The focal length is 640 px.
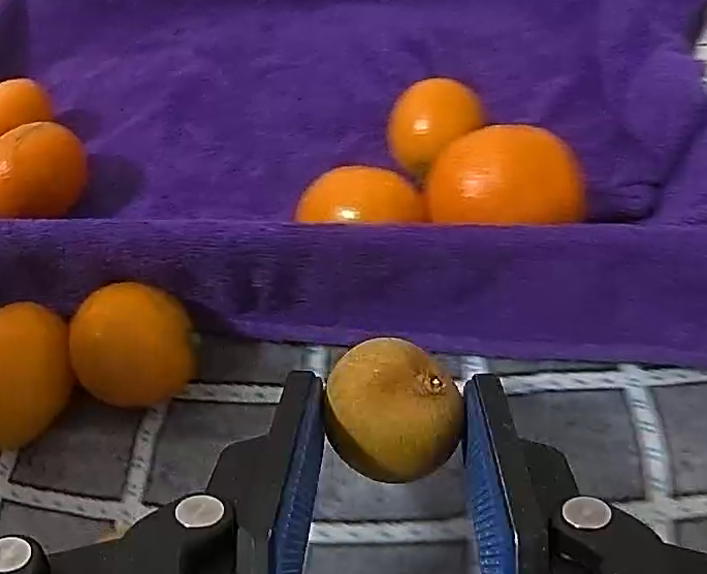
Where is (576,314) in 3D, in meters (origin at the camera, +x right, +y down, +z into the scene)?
(0.054, 0.007, 0.149)

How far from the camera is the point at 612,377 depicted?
0.15 m

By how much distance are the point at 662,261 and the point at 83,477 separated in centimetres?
15.4

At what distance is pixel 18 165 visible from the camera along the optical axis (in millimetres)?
190

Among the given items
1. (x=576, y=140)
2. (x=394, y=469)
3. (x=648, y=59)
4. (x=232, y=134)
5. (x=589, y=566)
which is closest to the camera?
(x=589, y=566)

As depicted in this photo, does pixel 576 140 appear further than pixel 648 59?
Yes

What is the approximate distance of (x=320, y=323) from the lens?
0.16 meters

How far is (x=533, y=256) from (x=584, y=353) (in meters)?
0.03

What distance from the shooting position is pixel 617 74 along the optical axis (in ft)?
0.69

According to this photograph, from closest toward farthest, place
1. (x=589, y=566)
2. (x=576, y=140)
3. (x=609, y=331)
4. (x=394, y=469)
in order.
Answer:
(x=589, y=566) < (x=394, y=469) < (x=609, y=331) < (x=576, y=140)

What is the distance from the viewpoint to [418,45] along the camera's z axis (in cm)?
26.3

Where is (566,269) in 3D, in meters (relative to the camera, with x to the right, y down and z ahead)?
(0.050, -0.004, 0.144)

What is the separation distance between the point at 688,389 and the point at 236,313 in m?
0.12

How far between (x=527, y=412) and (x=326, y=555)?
0.06 meters

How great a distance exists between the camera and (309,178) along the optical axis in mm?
211

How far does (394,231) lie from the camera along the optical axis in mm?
147

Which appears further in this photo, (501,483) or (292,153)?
(292,153)

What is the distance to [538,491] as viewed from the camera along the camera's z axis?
0.09 metres

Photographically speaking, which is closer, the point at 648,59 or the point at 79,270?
the point at 79,270

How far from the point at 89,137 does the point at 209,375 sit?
0.13 metres

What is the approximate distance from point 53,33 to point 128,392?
0.25 meters

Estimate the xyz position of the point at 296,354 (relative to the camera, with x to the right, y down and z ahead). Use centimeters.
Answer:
(-1.5, 1.8, 17.2)

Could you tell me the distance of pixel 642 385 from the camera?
0.15m
